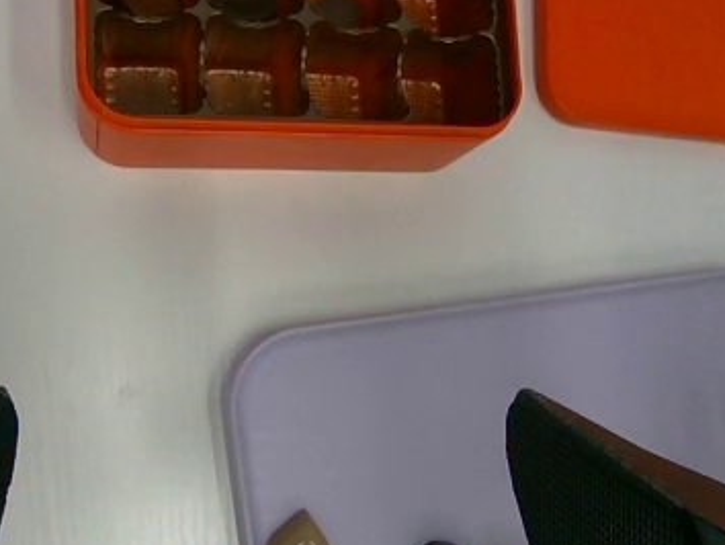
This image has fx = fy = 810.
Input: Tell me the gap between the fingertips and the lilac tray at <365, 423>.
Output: Close to 8.9 in.
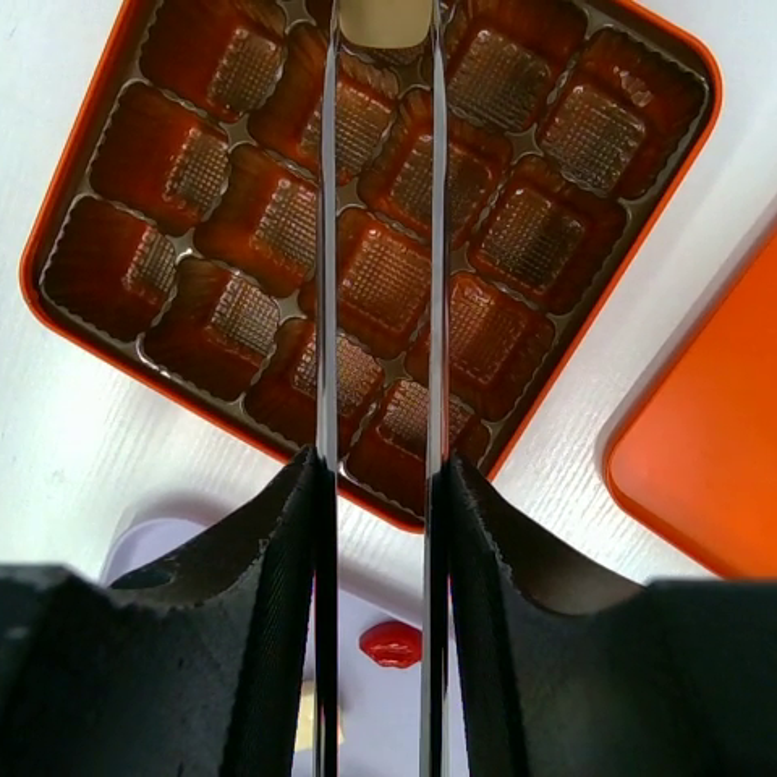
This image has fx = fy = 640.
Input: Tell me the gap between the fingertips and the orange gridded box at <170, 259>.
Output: Close to 6.6 in.
